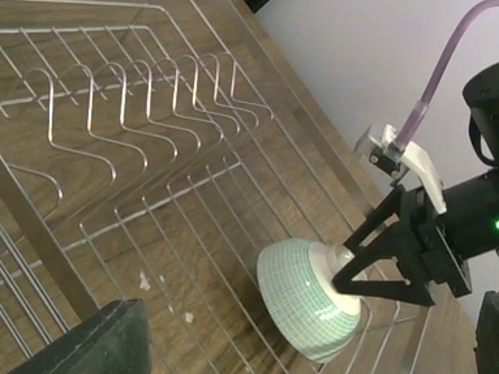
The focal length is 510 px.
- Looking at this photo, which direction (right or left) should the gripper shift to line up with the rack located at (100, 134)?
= left
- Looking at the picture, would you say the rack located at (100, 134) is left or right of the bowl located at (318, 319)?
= left
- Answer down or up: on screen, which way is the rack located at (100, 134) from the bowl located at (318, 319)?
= up
